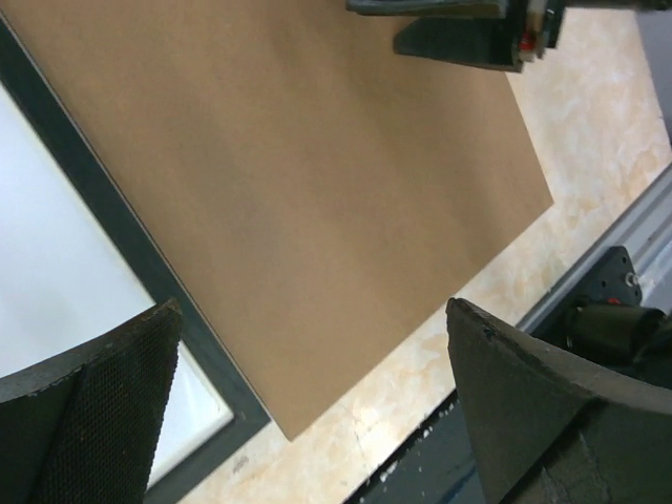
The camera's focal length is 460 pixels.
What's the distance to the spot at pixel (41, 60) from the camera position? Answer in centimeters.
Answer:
approximately 21 centimeters
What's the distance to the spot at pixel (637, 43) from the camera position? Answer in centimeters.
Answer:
approximately 47 centimeters
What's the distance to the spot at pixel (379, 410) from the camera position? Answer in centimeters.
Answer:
approximately 32 centimeters
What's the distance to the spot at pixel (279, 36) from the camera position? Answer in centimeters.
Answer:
approximately 28 centimeters
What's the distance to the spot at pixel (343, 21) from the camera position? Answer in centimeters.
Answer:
approximately 30 centimeters
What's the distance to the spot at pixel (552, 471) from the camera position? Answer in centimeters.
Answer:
approximately 8 centimeters
